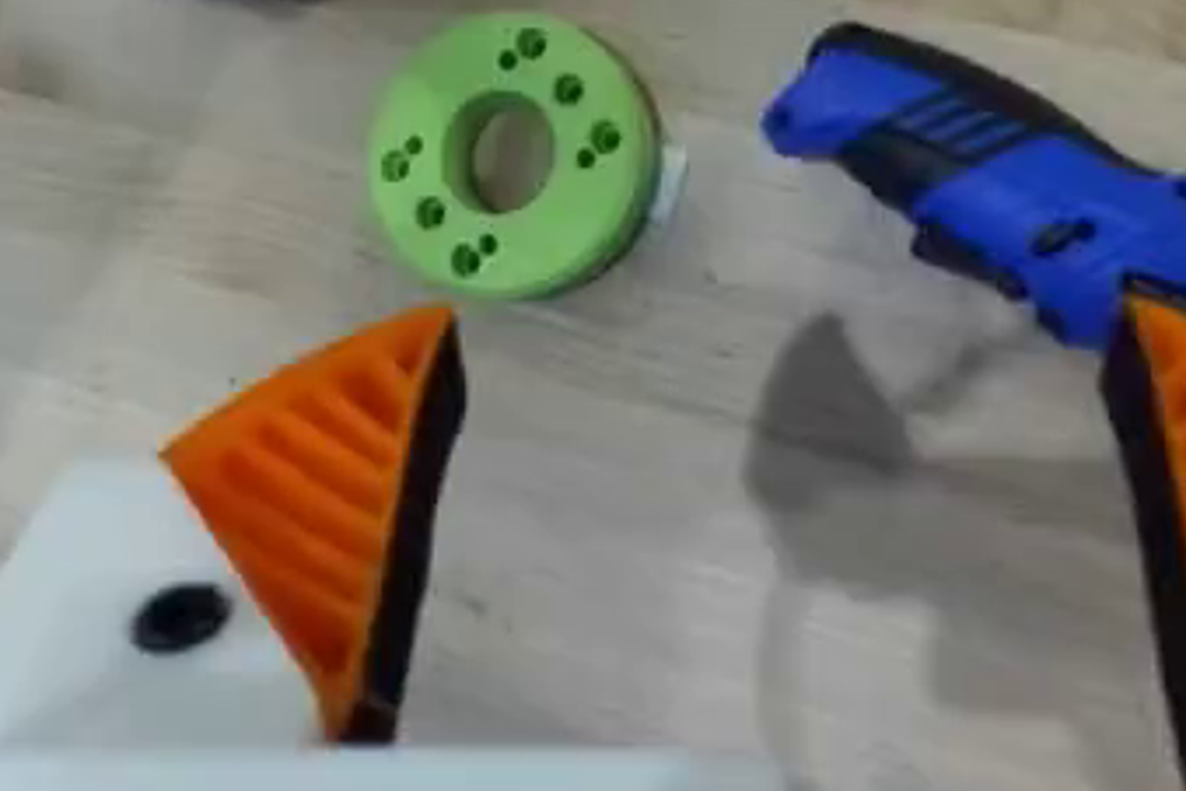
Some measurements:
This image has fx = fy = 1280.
Q: Judging by the image, how wide do you think the green disc at 502,64 is?
A: 92mm wide.
Q: What distance is the green disc at 502,64 from the camera at?
A: 397mm or so.
